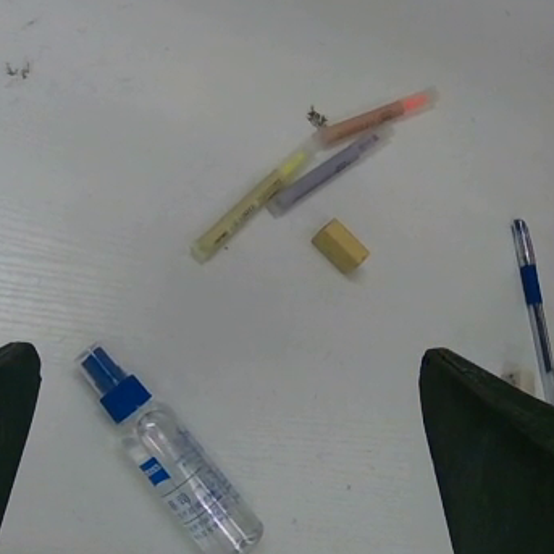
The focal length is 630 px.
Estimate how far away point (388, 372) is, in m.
0.402
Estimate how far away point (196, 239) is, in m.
0.382
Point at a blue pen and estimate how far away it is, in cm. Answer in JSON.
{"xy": [528, 301], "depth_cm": 45.7}
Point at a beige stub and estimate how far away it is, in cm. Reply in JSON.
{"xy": [339, 246], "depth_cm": 39.5}
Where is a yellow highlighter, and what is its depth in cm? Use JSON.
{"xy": [251, 204], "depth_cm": 39.7}
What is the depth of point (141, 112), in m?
0.395
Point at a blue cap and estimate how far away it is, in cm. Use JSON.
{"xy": [125, 399], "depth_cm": 32.0}
